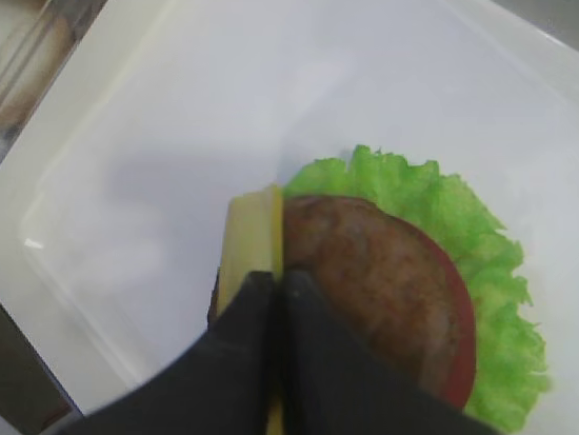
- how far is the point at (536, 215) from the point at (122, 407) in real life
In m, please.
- Around 0.173 meters, point to point.
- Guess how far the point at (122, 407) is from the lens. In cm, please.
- Estimated at 6.3 centimeters.
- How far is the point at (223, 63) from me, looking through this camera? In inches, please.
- Depth: 9.7 inches.
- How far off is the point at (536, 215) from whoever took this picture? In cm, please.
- Somewhere near 19.3 centimeters.
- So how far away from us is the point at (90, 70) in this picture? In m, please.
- Somewhere near 0.257 meters.
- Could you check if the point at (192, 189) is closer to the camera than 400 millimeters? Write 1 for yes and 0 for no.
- 1
